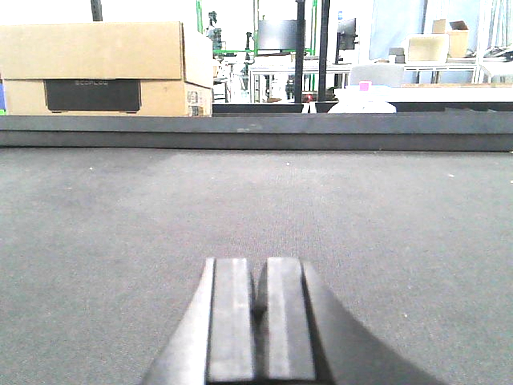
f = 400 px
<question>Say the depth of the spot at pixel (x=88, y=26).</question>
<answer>92.6cm</answer>
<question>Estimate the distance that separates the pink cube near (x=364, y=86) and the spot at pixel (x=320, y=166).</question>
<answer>147.9cm</answer>
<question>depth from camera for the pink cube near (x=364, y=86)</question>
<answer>211.4cm</answer>
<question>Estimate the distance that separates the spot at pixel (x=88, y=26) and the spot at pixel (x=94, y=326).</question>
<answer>79.2cm</answer>
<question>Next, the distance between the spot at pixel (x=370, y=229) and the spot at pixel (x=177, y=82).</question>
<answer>59.5cm</answer>
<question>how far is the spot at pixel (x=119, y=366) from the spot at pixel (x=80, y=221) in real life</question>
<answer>30.7cm</answer>
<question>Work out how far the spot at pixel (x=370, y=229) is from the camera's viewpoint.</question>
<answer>51.6cm</answer>
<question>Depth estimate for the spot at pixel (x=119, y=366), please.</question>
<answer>30.6cm</answer>
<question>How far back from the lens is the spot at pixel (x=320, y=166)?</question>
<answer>78.4cm</answer>
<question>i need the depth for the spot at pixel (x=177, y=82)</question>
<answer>91.9cm</answer>
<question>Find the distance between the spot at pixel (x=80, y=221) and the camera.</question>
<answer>56.5cm</answer>
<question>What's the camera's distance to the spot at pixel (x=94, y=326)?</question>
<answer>34.9cm</answer>
